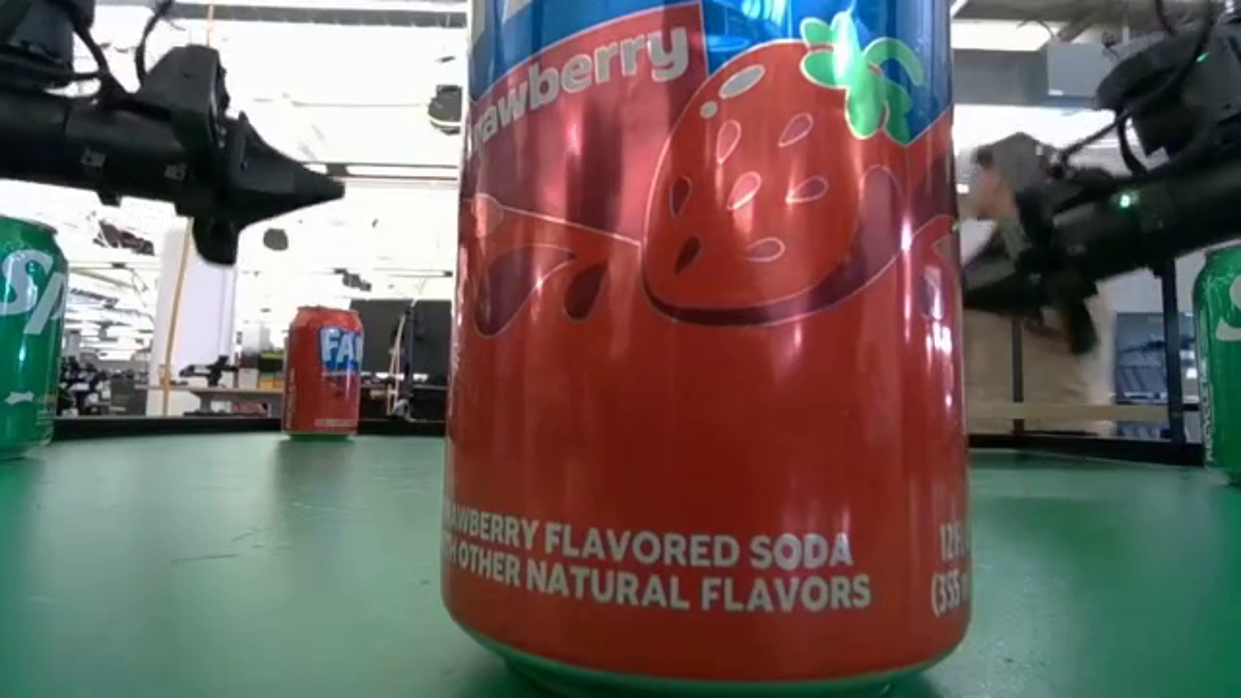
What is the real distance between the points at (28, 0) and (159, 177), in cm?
11.8
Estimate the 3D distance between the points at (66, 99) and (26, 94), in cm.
1.9
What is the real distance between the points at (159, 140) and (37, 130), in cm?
6.0
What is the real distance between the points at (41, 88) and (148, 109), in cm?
6.6
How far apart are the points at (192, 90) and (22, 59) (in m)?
0.129
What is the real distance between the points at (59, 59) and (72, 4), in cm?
3.7
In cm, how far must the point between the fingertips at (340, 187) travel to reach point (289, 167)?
3.6
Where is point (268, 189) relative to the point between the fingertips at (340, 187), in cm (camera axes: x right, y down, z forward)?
-3.1, 1.2, -4.1
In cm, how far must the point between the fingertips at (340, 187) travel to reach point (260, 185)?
5.8
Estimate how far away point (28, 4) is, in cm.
38.0
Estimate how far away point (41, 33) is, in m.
0.384
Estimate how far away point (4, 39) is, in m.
0.373
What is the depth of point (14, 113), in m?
0.372
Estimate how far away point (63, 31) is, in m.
0.393
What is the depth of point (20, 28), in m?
0.377
